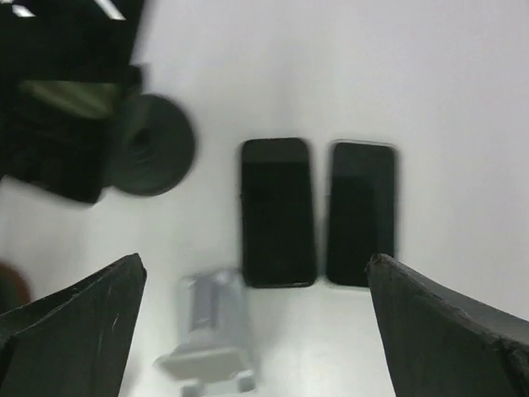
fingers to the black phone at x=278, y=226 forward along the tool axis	16.2 centimetres
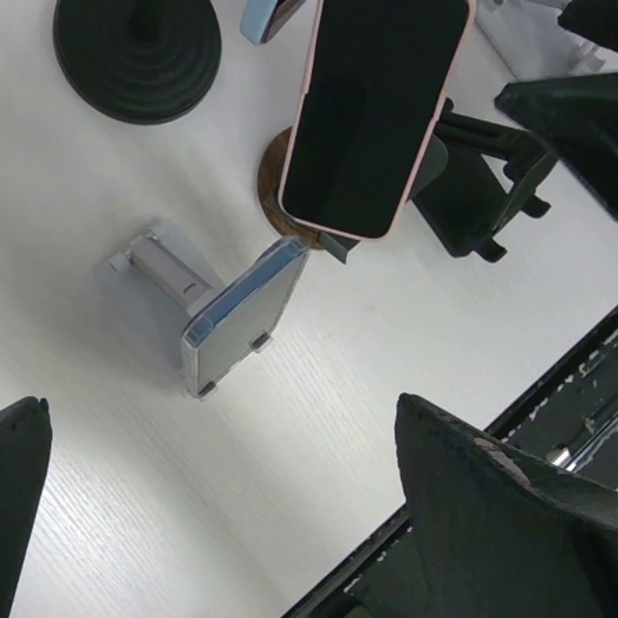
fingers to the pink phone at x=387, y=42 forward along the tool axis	21.6 centimetres
